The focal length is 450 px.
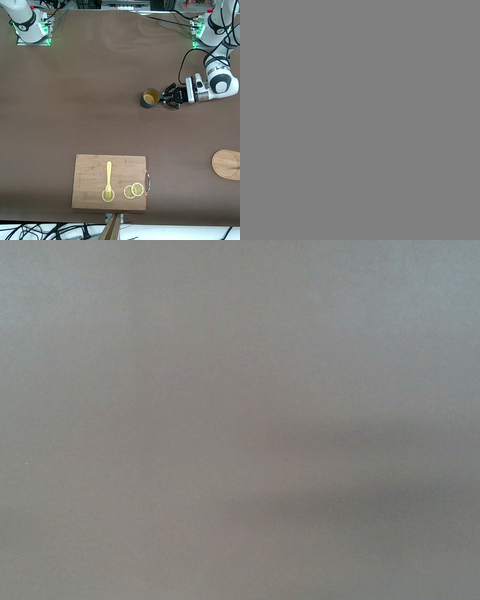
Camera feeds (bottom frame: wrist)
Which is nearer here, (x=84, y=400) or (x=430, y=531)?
(x=84, y=400)

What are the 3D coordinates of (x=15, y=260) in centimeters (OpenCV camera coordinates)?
(-24.7, -17.6, 48.6)

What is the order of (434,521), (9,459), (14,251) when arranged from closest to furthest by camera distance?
(14,251)
(9,459)
(434,521)

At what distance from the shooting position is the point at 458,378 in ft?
1.876

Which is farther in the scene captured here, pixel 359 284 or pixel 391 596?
pixel 391 596

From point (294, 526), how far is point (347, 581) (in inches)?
4.35

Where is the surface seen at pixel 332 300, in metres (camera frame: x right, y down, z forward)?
(0.103, -0.134, 0.537)

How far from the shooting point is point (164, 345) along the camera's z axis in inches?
20.53

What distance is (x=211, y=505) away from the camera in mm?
562

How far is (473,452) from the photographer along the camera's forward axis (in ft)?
1.940

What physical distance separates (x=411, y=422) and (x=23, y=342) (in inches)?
18.62

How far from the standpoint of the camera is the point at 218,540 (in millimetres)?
572

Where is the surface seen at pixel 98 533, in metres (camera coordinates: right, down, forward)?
(-0.181, 0.145, 0.551)

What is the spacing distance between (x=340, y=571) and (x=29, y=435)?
1.433 feet

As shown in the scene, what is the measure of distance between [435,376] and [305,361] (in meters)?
0.160

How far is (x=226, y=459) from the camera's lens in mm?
554

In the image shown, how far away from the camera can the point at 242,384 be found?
540mm

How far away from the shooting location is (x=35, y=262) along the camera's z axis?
0.489 m

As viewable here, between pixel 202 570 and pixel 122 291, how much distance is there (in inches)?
14.12

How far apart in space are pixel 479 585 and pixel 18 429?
641mm

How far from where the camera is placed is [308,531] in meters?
0.584

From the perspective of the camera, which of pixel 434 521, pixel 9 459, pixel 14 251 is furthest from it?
pixel 434 521
